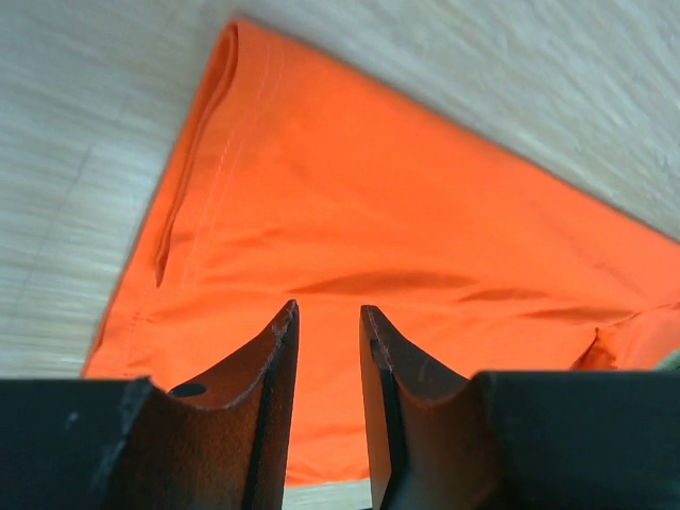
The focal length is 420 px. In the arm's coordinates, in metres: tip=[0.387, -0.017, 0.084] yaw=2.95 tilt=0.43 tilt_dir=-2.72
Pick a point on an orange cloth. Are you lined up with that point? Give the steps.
Orange cloth: pixel (315, 188)
Going straight down, the gripper lands at: (281, 213)
Offset right in the image ≈ 0.017 m
Offset up in the image ≈ 0.010 m
Image right, in the arm's axes = (cos(yaw), sin(yaw)) = (cos(2.95), sin(2.95)) = (-0.982, 0.190)
Image up, in the arm's axes = (-sin(yaw), cos(yaw)) = (-0.190, -0.982)
Move = offset right * image right + offset up * image up = 0.017 * (-0.982, 0.190) + 0.010 * (-0.190, -0.982) = (-0.019, -0.007) m
New position = tip + move = (0.387, -0.017) + (-0.019, -0.007) = (0.368, -0.024) m
Length of the move = sqrt((-0.019)^2 + (-0.007)^2) = 0.02025 m
Lined up (within 0.02 m)? 0.02025 >= 0.02, so no
